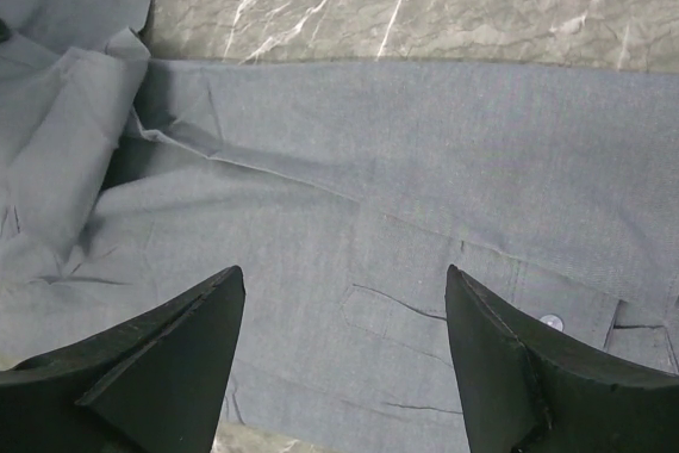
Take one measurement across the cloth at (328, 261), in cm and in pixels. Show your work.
True size ≈ 25.1 cm
Opposite edges: (286, 432), (377, 63)
Size in the image = √((377 - 286)² + (432 - 63)²) = 380 px
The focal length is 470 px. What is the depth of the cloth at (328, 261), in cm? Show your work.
Distance from the camera = focal length · true size / size in the image = 470 · 25.1 / 380 = 31.0 cm
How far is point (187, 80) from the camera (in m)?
0.323
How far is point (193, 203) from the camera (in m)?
0.333
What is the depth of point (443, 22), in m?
0.262
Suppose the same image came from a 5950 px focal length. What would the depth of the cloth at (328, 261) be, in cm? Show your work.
Distance from the camera = focal length · true size / size in the image = 5950 · 25.1 / 380 = 393.0 cm
